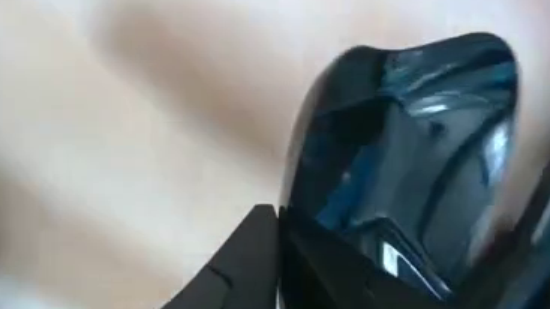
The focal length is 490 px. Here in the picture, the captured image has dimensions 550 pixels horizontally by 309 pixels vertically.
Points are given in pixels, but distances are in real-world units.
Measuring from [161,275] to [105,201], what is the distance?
0.041m

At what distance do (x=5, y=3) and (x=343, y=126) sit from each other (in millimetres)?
109

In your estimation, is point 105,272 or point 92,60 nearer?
point 92,60

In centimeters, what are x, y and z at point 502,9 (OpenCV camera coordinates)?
(8.7, -5.6, 19.4)

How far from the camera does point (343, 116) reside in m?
0.110

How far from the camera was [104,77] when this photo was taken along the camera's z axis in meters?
0.157

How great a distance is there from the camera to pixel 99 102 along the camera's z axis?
0.527ft

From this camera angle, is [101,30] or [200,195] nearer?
[101,30]

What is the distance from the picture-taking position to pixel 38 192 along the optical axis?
0.166m

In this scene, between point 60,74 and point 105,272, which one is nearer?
point 60,74

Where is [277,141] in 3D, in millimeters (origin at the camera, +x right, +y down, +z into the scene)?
(1, -5, 187)

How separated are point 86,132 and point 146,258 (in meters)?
0.058

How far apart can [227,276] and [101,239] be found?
0.409ft

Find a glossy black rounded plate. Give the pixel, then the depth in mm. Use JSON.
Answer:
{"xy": [409, 140], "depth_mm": 119}

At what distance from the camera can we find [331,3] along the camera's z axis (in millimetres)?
172

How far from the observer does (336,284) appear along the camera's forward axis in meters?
0.071

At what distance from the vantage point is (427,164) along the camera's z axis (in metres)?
0.123

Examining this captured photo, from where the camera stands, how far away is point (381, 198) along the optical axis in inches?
4.69
